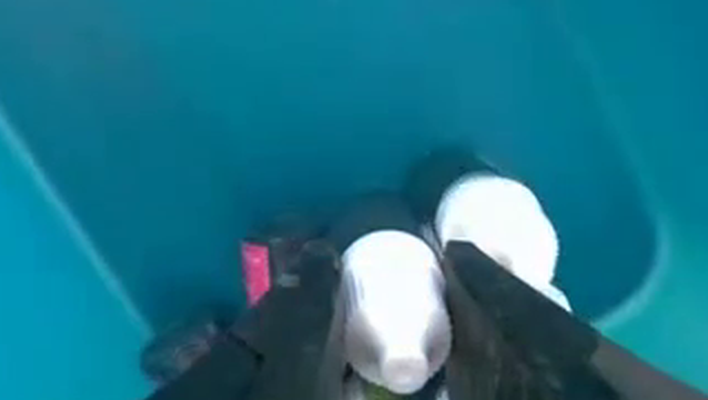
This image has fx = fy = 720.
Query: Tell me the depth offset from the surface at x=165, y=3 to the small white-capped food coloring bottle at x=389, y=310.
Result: about -1.5 inches
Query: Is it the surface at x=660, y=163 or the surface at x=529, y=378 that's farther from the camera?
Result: the surface at x=660, y=163
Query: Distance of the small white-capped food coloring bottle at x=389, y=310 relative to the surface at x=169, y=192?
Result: about 2.5 inches
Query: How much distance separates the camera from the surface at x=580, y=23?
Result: about 5.7 inches
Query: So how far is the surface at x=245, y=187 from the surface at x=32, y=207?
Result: about 1.7 inches
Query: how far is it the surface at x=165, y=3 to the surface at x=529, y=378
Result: about 3.9 inches
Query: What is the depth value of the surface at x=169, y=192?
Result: about 5.7 inches
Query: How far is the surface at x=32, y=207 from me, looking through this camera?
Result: about 5.4 inches
